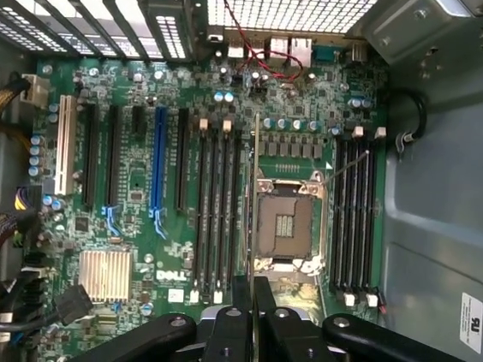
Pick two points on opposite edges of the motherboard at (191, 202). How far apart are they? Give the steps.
Real span ≈ 30.4 cm
Endpoints: (41, 210), (383, 194)
Apparent span = √((383 − 41)² + (210 − 194)²) = 342 px
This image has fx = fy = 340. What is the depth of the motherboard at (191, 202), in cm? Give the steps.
Depth = focal length × real span ÷ apparent span = 340 × 30.4 ÷ 342 = 30.2 cm
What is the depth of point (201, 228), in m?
0.30
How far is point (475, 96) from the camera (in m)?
0.20
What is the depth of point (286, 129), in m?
0.31
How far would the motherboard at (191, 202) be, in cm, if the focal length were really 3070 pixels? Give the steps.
Depth = focal length × real span ÷ apparent span = 3070 × 30.4 ÷ 342 = 272.9 cm
